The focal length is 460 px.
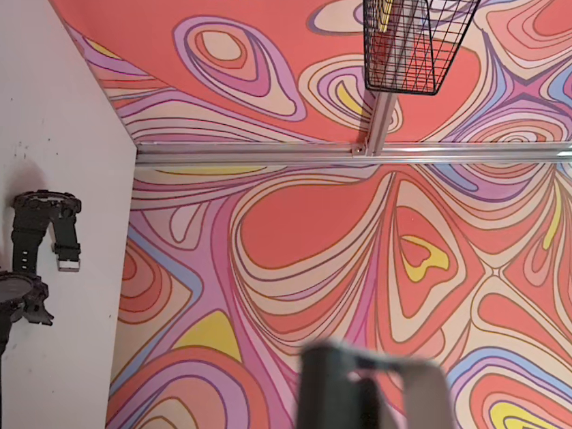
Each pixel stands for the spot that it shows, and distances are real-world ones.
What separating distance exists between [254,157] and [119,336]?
14.89 inches

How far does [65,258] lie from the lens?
23.91 inches

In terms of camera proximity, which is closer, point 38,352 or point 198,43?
point 38,352

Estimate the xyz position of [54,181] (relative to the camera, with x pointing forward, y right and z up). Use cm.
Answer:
(61.2, -25.7, 3.7)

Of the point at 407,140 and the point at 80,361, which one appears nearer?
the point at 80,361

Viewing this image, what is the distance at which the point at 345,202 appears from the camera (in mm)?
928

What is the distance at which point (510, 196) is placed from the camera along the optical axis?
3.010ft

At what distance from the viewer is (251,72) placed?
2.545ft

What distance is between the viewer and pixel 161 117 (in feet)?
2.887

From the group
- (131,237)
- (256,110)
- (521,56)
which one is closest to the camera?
(521,56)

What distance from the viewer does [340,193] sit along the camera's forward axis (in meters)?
0.938

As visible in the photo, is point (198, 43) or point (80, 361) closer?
point (80, 361)

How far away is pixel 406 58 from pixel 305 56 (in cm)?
17.0

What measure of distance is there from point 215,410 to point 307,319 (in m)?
0.196

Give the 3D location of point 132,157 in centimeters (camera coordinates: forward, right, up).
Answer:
(87.4, -24.9, 9.3)

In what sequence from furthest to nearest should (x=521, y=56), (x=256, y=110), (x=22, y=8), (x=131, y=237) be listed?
1. (x=131, y=237)
2. (x=256, y=110)
3. (x=521, y=56)
4. (x=22, y=8)

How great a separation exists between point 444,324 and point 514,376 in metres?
0.154

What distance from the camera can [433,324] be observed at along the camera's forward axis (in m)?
0.819

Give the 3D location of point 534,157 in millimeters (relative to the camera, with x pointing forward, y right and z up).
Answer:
(943, 567, 121)

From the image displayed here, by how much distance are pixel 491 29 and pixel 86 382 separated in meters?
0.753

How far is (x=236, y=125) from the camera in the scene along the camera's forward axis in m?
0.905

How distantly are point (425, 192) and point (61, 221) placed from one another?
0.642 meters

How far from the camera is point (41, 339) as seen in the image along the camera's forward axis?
57.7 cm
